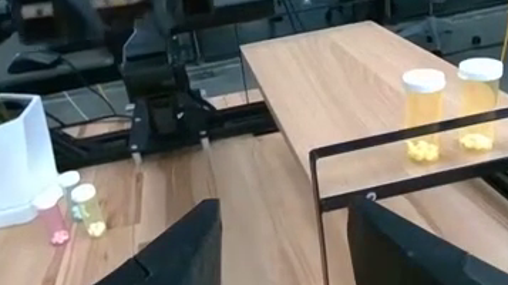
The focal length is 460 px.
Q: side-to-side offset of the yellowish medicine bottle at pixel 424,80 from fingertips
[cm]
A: 10.4 to the right
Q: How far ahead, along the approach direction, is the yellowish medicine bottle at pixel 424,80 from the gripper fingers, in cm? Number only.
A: 19.8
